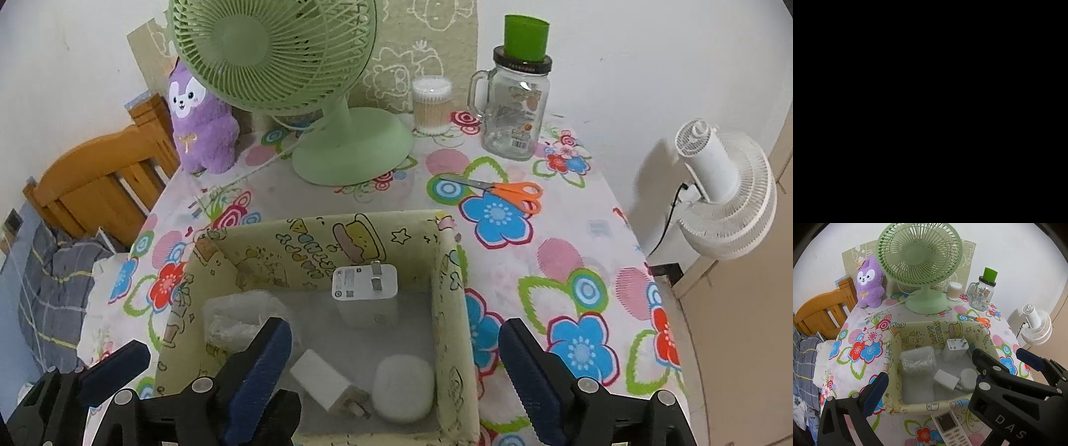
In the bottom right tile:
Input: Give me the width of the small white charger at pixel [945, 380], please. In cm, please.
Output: Somewhere near 2.9 cm.
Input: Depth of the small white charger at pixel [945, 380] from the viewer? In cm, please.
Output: That's 19.0 cm.
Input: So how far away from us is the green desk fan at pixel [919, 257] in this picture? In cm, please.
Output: Its depth is about 17.3 cm.
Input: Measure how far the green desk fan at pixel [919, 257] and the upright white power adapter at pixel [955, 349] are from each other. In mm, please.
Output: The distance is about 217 mm.
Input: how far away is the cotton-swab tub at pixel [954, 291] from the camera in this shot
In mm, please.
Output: 395 mm, roughly.
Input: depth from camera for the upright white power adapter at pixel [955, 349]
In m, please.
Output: I'd estimate 0.209 m.
